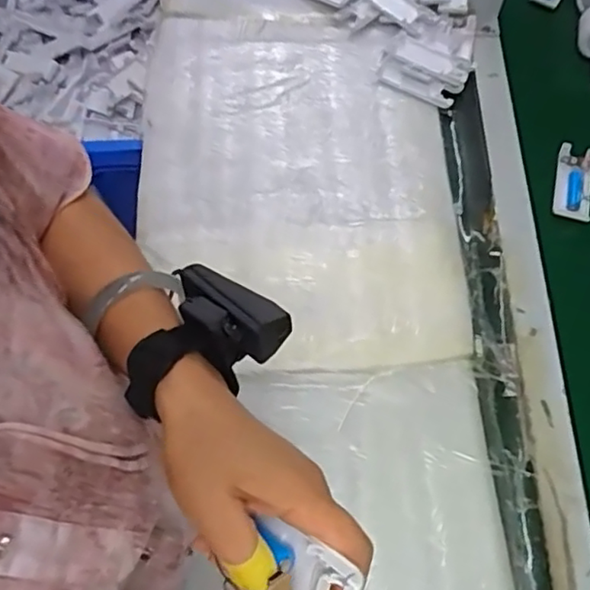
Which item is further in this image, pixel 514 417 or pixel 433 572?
pixel 514 417

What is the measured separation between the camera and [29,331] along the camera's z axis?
283mm

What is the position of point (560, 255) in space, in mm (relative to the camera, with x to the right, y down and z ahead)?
(318, -47, 732)

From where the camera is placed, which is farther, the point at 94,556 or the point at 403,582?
the point at 403,582

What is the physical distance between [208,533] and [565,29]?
2.711 ft

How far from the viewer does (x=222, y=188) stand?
69.0cm

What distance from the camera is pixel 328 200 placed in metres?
0.690

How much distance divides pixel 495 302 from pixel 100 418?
45.5cm

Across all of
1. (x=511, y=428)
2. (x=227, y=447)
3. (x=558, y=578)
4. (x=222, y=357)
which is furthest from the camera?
(x=511, y=428)

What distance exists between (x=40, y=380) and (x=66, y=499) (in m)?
0.059

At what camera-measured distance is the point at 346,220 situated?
67.7cm

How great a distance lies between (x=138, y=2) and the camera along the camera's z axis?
3.343ft

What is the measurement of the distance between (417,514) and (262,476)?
12.20 inches

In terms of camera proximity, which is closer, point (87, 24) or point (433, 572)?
point (433, 572)

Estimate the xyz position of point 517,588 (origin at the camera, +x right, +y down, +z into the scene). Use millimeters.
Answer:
(190, 251, 515)

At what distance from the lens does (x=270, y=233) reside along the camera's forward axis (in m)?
0.664

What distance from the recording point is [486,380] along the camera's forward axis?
0.598 metres

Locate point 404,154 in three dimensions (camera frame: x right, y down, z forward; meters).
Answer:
(0.129, -0.166, 0.721)

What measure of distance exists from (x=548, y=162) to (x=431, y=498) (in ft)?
1.393

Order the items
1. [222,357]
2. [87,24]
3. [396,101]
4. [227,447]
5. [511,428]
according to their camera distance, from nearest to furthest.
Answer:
1. [227,447]
2. [222,357]
3. [511,428]
4. [396,101]
5. [87,24]

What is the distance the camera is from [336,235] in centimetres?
66.2

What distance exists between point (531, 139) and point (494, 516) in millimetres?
456

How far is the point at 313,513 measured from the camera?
0.285m
